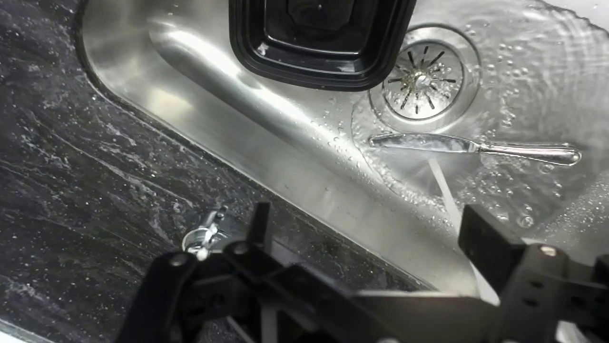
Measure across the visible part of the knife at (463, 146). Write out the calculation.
Real size ≈ 23.0 cm
Opposite edges: (369, 140), (581, 155)
Size in pixels = sqrt((581 - 369)^2 + (155 - 140)^2) = 213 px
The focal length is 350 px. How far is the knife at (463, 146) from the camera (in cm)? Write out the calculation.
Distance from the camera = focal length * real size / size in pixels = 350 * 23.0 / 213 = 37.8 cm
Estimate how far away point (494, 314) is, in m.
0.080
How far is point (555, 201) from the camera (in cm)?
41.3
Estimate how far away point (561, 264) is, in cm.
11.0
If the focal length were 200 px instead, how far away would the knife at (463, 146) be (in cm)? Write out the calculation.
Distance from the camera = focal length * real size / size in pixels = 200 * 23.0 / 213 = 21.6 cm
